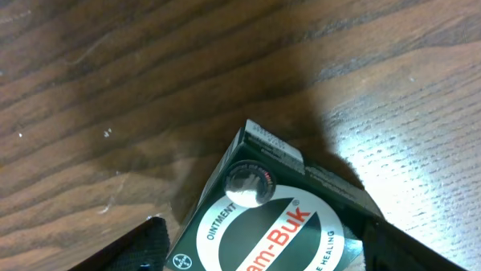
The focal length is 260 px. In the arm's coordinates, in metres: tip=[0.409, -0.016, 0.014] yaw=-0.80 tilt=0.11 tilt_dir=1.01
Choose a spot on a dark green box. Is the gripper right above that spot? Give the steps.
Dark green box: at (286, 240)
Going straight down, the gripper lands at: (256, 229)
Error right in the image: about 0.011 m
Error up in the image: about -0.005 m
Image right, in the arm's axes = (cos(yaw), sin(yaw)) = (cos(-0.80), sin(-0.80)) = (0.697, -0.717)
Image up, in the arm's axes = (-sin(yaw), cos(yaw)) = (0.717, 0.697)
Move = error right * image right + error up * image up = 0.011 * (0.697, -0.717) + (-0.005) * (0.717, 0.697) = (0.004, -0.011) m
Goal = tip + move = (0.409, -0.016) + (0.004, -0.011) = (0.413, -0.027) m
Distance to move = sqrt(0.004^2 + (-0.011)^2) = 0.012 m
Lined up (within 0.02 m)? 0.012 < 0.02, so yes
